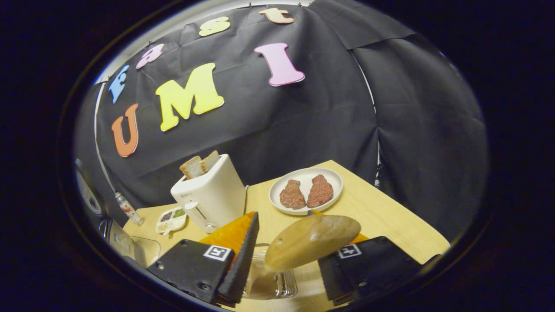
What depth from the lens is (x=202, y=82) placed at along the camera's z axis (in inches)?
19.24

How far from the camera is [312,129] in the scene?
604 mm

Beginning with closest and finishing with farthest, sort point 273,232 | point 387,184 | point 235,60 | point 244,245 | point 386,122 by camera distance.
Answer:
1. point 244,245
2. point 273,232
3. point 235,60
4. point 386,122
5. point 387,184

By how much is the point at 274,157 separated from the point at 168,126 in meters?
0.558

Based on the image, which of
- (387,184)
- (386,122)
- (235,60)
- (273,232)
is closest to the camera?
(273,232)

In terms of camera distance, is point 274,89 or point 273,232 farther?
point 274,89

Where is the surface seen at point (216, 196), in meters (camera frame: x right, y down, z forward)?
(-0.128, 0.086, 0.254)

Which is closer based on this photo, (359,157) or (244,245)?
(244,245)

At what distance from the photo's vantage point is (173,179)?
21.48 inches

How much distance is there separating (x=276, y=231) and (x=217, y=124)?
0.515 m

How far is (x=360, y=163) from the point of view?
2.242 ft

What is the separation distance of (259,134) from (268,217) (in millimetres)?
391

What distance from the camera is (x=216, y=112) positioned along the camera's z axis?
20.92 inches

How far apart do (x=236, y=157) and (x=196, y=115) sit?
0.952 ft

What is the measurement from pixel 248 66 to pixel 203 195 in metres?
0.622

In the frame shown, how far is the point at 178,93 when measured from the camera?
1.556 feet

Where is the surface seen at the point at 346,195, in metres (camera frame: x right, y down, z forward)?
(0.163, 0.100, 0.307)

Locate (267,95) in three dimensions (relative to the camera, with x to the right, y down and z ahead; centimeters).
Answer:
(-5.4, -31.1, 53.9)

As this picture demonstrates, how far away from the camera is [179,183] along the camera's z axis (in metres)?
0.256

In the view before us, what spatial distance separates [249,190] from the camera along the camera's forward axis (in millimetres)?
472

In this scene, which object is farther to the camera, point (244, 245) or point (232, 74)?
point (232, 74)

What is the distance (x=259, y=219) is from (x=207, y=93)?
61.0cm

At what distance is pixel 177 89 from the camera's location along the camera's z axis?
1.538 feet
